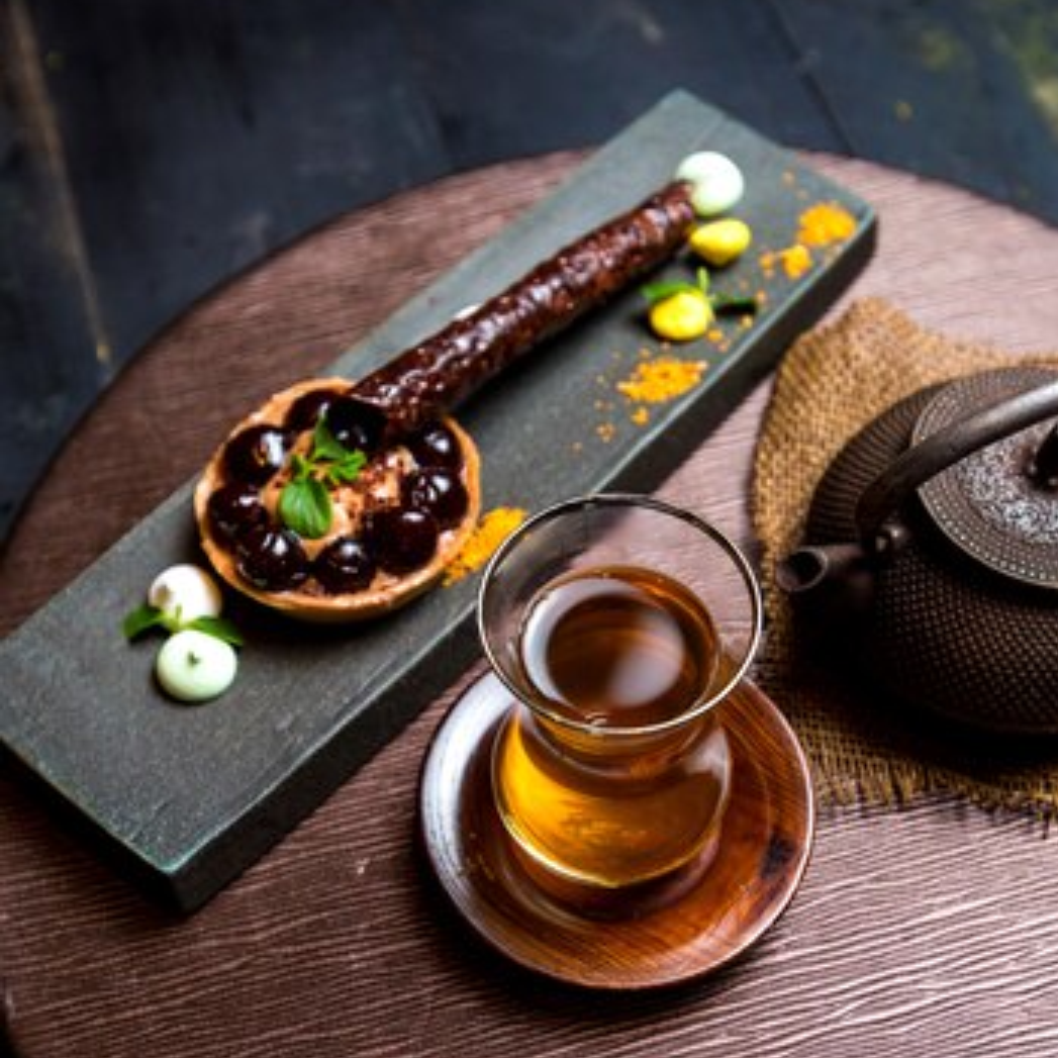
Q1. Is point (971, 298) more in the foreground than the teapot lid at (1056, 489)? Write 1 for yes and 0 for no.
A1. 0

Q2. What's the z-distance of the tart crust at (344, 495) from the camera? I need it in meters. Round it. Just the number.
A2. 0.82

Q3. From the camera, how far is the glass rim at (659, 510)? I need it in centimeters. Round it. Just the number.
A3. 76

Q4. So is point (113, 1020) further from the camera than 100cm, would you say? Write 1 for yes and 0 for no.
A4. 0

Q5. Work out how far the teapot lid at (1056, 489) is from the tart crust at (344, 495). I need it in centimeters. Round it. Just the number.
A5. 20

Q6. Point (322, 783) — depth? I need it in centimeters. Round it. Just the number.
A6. 80

